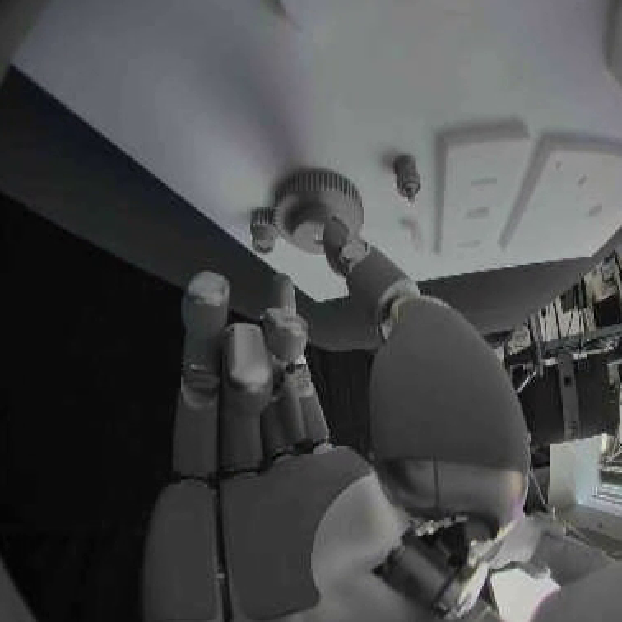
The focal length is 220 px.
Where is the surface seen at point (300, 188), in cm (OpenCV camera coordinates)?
(-0.7, -5.7, 12.2)

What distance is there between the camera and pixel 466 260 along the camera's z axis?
0.632ft

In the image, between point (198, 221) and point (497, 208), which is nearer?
point (497, 208)

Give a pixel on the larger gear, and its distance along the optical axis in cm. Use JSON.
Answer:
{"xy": [315, 201], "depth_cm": 12.7}

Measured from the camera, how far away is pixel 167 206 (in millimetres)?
142

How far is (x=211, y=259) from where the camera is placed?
0.213 meters

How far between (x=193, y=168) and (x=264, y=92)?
0.059 m

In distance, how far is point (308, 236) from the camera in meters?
0.141

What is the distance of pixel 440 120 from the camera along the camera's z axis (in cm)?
8.3

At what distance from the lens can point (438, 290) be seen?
268 mm

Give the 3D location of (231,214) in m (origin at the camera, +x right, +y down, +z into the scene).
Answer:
(-0.059, -0.056, 0.153)

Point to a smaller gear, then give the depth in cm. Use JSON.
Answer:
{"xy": [264, 226], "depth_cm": 14.7}

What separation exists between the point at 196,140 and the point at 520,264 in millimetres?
310

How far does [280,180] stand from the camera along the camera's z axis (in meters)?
0.128

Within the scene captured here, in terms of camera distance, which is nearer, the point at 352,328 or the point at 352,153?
the point at 352,153

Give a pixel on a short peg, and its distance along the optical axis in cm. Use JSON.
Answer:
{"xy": [405, 176], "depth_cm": 10.4}

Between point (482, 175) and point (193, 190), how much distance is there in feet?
0.588

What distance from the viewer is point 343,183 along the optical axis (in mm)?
123

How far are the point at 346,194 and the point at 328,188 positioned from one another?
0.46 inches

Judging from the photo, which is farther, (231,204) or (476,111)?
(231,204)
